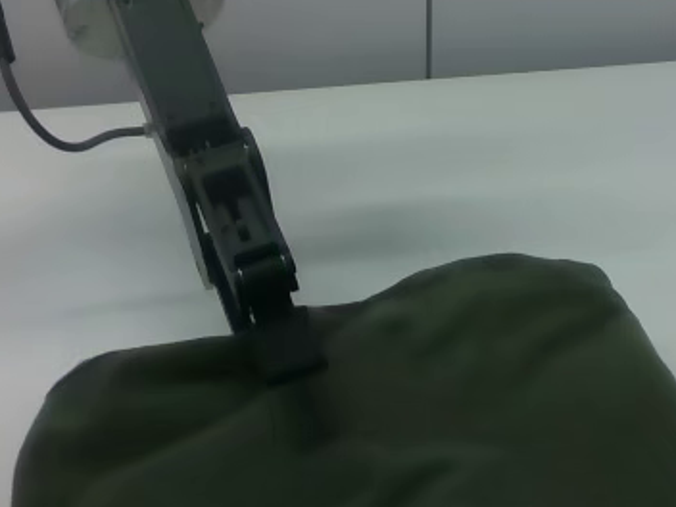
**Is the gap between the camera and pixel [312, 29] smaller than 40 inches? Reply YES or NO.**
YES

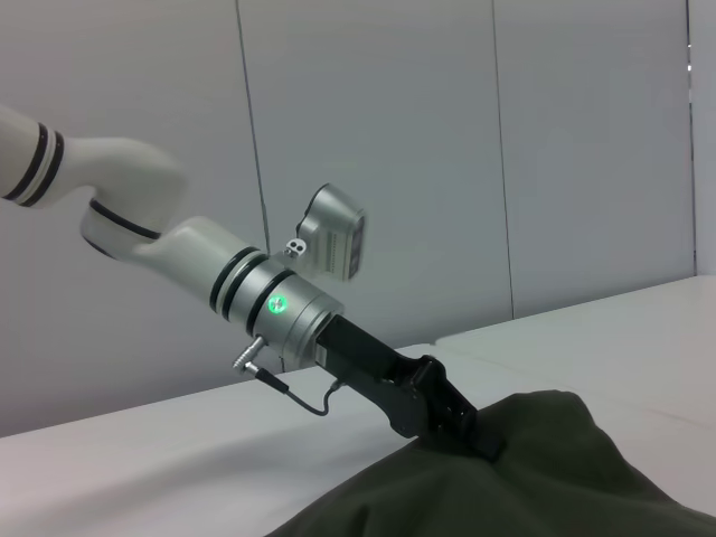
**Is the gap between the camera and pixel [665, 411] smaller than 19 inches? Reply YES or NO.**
NO

